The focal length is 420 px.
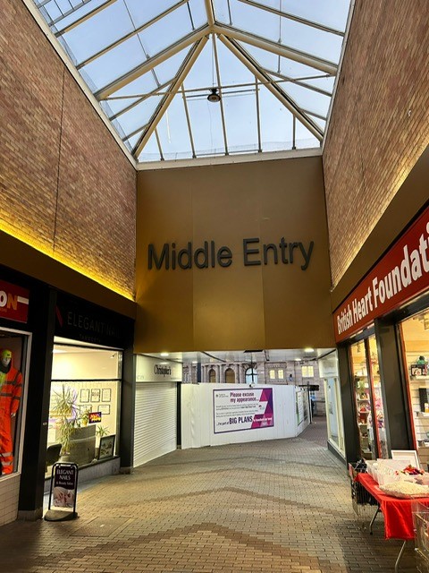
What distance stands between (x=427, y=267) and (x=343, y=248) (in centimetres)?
555

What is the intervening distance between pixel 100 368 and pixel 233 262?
4.56 meters

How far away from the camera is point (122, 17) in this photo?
30.6ft

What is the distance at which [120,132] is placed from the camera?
1186 cm

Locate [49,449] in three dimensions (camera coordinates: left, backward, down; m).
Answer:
(3.32, -8.41, 3.28)

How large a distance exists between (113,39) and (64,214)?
446 centimetres

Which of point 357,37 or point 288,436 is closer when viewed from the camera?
point 357,37

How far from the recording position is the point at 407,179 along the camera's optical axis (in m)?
4.61

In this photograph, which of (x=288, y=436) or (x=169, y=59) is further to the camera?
(x=288, y=436)

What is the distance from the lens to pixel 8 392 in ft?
22.4

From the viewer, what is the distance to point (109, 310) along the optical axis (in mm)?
9977

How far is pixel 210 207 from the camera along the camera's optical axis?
12.2 meters

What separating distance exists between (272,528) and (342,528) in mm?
1011

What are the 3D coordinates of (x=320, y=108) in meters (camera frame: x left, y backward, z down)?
(-2.96, -11.70, -4.96)

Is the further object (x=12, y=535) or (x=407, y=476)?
(x=12, y=535)

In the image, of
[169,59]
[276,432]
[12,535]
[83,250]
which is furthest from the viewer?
[276,432]

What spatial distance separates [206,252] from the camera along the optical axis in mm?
11961

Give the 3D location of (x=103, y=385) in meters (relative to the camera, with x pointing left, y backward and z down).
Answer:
(2.73, -10.26, 2.42)

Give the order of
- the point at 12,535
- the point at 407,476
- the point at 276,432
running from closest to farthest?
1. the point at 407,476
2. the point at 12,535
3. the point at 276,432

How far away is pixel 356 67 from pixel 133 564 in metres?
8.60

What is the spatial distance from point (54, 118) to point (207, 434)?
11032 millimetres

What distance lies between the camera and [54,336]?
8.04 m

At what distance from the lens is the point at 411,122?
16.3 ft
